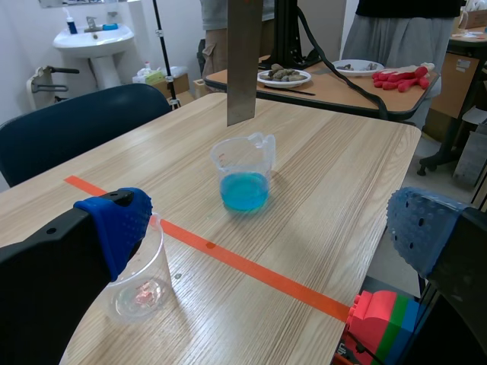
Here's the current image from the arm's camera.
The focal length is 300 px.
To grasp the blue-filled cup at (245, 172), the gripper must open about 77 mm.
Taking its longest dimension, the blue-filled cup at (245, 172) measures about 116 mm.
Checking the blue-filled cup at (245, 172) against the empty cup at (144, 281), the farther from the camera turns out to be the blue-filled cup.
The distance of the empty cup at (144, 281) from the sheet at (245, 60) is about 254 mm.
